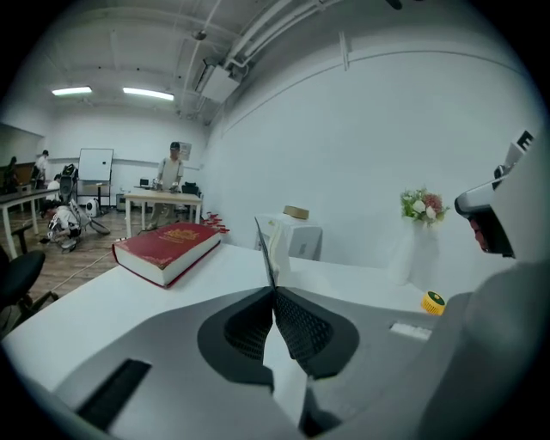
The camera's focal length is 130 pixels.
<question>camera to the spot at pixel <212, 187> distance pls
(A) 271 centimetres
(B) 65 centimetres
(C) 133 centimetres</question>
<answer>(A)</answer>
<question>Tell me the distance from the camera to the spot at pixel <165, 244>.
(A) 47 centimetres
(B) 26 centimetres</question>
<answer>(B)</answer>
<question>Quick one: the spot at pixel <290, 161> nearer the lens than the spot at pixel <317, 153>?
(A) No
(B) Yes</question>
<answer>(A)</answer>
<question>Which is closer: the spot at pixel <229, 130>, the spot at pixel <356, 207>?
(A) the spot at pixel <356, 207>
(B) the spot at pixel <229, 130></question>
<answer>(A)</answer>
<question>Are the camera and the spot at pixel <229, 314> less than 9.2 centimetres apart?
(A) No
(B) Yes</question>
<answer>(B)</answer>
